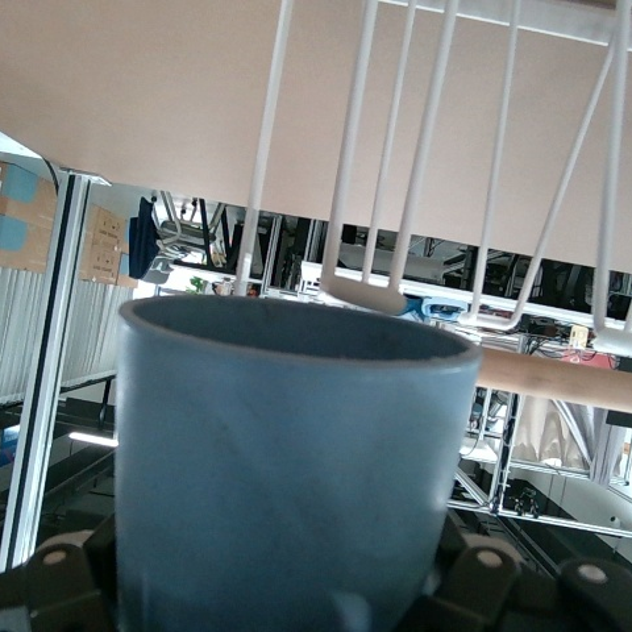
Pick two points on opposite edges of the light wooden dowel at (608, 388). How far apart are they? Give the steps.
True size: about 1.3 cm
Endpoints: (605, 407), (612, 370)
Size in pixels = sqrt((612 - 605)^2 + (407 - 370)^2) = 38 px
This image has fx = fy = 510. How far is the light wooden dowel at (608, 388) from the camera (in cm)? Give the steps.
Distance from the camera = focal length * true size / size in pixels = 510 * 1.3 / 38 = 17.4 cm
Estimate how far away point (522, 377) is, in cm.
16.8
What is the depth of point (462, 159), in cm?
46.3
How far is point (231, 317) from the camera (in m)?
0.13
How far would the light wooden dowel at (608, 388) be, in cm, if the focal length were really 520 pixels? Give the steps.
Distance from the camera = focal length * true size / size in pixels = 520 * 1.3 / 38 = 17.8 cm
